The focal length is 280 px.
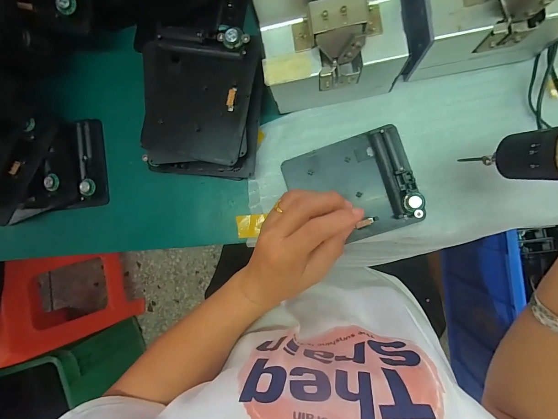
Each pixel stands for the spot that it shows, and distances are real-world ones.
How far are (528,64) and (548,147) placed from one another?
0.616 feet

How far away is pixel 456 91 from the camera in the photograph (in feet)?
0.990

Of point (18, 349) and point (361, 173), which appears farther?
point (18, 349)

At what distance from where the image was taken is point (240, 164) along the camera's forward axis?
309 millimetres

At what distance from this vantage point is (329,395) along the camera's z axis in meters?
0.178

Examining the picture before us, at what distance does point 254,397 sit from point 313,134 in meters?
0.256

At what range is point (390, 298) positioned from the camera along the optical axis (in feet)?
1.058

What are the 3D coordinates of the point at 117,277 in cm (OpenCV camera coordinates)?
(-57.6, 24.4, 100.8)

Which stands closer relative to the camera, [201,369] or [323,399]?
[323,399]

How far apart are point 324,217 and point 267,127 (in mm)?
144

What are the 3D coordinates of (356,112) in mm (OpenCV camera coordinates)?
(87, -108, 316)

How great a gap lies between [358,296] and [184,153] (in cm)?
25.6

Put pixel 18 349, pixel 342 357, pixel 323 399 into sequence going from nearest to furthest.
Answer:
pixel 323 399 → pixel 342 357 → pixel 18 349

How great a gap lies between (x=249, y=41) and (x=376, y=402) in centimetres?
31.1

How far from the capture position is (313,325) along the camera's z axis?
291 mm

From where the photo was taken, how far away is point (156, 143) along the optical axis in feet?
0.989

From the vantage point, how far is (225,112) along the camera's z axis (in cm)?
28.9

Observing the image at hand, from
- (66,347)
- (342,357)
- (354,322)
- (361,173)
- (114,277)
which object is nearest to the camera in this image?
(342,357)

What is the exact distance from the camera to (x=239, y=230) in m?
0.337

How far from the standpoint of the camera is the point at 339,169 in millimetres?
318

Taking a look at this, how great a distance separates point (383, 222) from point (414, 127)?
0.355ft

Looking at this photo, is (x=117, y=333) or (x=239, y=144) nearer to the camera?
(x=239, y=144)

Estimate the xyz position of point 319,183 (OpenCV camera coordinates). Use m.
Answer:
(0.046, -0.030, 0.321)
